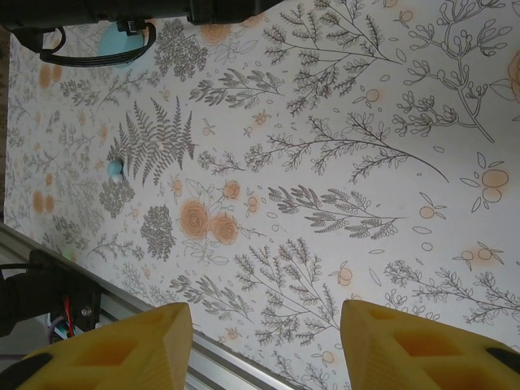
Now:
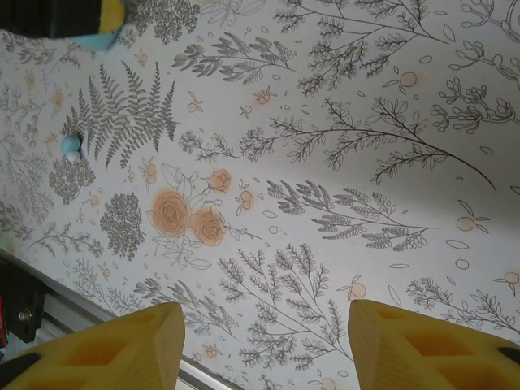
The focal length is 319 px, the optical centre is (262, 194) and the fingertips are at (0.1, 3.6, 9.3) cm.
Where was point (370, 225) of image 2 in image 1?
[351, 219]
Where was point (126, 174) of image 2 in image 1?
[158, 189]
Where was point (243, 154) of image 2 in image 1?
[248, 167]
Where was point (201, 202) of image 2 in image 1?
[217, 209]
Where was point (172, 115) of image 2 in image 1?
[191, 139]
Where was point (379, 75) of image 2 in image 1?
[349, 94]
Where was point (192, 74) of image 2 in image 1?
[204, 104]
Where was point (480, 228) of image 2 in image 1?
[439, 215]
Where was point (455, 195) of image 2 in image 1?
[416, 188]
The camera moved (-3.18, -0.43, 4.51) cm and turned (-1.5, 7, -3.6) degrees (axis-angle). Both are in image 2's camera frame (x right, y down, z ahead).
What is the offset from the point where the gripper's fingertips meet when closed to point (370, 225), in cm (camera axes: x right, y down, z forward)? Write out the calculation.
In image 1: (351, 219)
Lens distortion: small
Corrected for the turn = (351, 219) rotated by (1.5, -7, 3.6) degrees = (309, 214)
Shift in x = 309 − 370 = -61 px
Pixels from centre = 309 − 262 = 47 px
Depth = (focal length × move right − pixels from centre × move ahead) ÷ shift = (319 × (-3.18) − 47 × 4.51) ÷ (-61) = (-1014.42 − 211.97) ÷ (-61) = -1226.39 ÷ (-61) = 20.1 cm
Right of the camera = (x − centre x) × depth ÷ focal length = (370 − 262) × 20.1 ÷ 319 = 6.8 cm
Down from the camera = (y − centre y) × depth ÷ focal length = (225 − 194) × 20.1 ÷ 319 = 2.0 cm
Offset = (right, down, depth) − fingertips = (6.8, 2.0, 20.1) − (0.1, 3.6, 9.3) = (6.7, -1.6, 10.8) cm
Between the fingers? no
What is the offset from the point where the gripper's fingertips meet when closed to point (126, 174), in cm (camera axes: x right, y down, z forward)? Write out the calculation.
In image 1: (158, 189)
Lens distortion: small
Corrected for the turn = (158, 189) rotated by (1.5, -7, 3.6) degrees = (114, 172)
Shift in x = 114 − 126 = -12 px
Pixels from centre = 114 − 262 = -148 px
Depth = (focal length × move right − pixels from centre × move ahead) ÷ shift = (319 × (-3.18) − (-148) × 4.51) ÷ (-12) = (-1014.42 − (-667.48)) ÷ (-12) = -346.94 ÷ (-12) = 28.9 cm
Right of the camera ≈ -12.4 cm
Down from the camera ≈ -1.9 cm
Offset = (right, down, depth) − fingertips = (-12.4, -1.9, 28.9) − (0.1, 3.6, 9.3) = (-12.5, -5.5, 19.6) cm
Between the fingers? no
